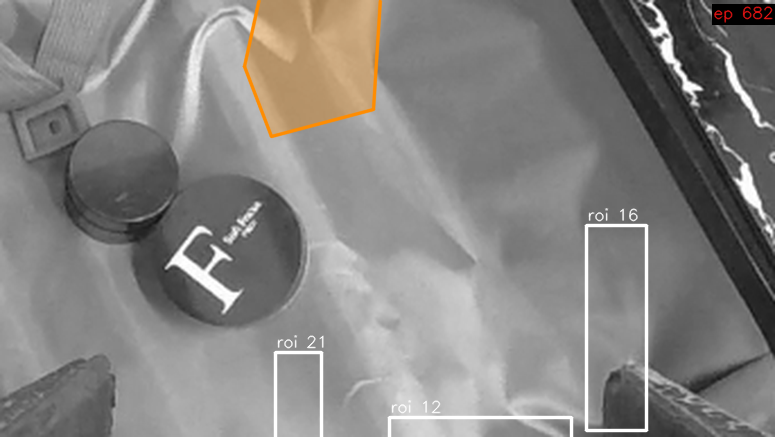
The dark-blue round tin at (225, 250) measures 62 millimeters across.
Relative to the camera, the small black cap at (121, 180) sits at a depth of 364 millimeters.
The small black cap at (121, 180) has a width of 44 millimeters.
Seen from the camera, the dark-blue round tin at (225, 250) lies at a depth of 366 millimeters.
